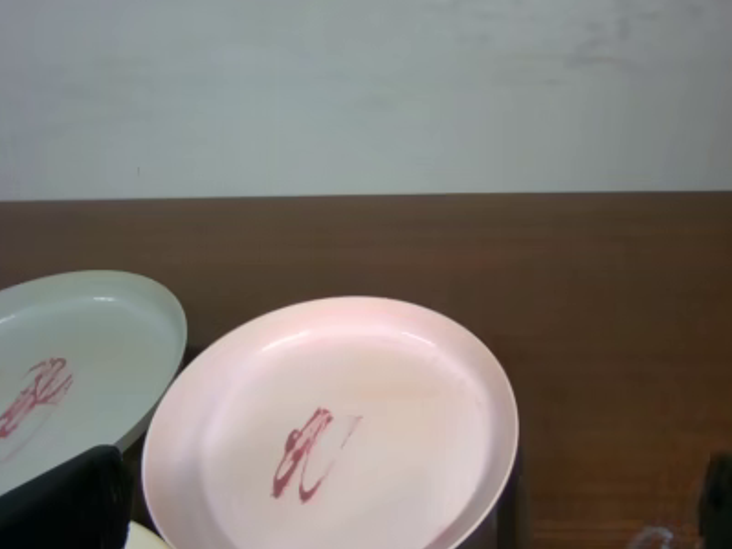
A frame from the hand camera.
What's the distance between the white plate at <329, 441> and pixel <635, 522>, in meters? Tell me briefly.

Straight-line distance, the white plate at <329, 441> to pixel <635, 522>: 0.155 m.

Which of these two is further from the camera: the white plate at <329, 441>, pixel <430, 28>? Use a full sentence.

In this photo, of the white plate at <329, 441> and pixel <430, 28>, the more distant one is pixel <430, 28>.

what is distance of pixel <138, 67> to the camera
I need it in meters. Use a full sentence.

In camera coordinates, pixel <138, 67> has a depth of 0.606 m.

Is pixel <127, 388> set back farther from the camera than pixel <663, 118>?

No

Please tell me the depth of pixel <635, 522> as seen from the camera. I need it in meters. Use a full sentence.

From where the picture was taken, pixel <635, 522> is about 0.272 m away.

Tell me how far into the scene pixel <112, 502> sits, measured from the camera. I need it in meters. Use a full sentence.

Pixel <112, 502> lies at roughly 0.094 m from the camera.

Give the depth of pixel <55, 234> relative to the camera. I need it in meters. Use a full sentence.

Along the camera's viewing axis, pixel <55, 234> is 0.621 m out.

